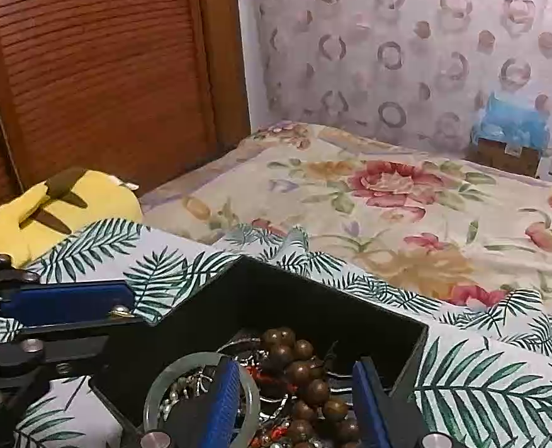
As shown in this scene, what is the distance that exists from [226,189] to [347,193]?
1.078 ft

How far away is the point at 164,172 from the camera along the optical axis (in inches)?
47.91

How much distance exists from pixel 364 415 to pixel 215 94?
136.5 centimetres

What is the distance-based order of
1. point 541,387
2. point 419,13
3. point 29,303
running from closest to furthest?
1. point 29,303
2. point 541,387
3. point 419,13

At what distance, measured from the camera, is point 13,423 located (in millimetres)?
81

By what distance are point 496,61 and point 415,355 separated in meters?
1.891

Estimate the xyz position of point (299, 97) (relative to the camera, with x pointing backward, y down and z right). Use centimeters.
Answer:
(-219.0, -74.2, 12.9)

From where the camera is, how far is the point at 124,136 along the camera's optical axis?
3.443ft

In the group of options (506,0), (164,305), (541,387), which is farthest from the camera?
(506,0)

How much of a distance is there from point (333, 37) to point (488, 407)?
6.736ft

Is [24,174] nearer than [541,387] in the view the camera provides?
No

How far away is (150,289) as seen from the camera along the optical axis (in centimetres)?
32.1

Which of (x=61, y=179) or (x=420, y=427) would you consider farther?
(x=61, y=179)

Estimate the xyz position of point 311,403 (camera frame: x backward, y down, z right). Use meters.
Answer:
(-0.186, 0.093, 0.018)

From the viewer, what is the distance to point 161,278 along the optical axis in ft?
1.097

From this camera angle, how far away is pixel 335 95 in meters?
2.070

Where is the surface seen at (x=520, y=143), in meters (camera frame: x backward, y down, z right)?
(-1.509, -0.409, 1.113)

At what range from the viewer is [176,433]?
0.082m

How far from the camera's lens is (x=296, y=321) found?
234mm

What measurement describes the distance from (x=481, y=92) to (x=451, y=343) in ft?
5.991

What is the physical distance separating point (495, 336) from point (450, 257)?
0.284m

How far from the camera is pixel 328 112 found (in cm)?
214.0

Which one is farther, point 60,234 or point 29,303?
point 60,234
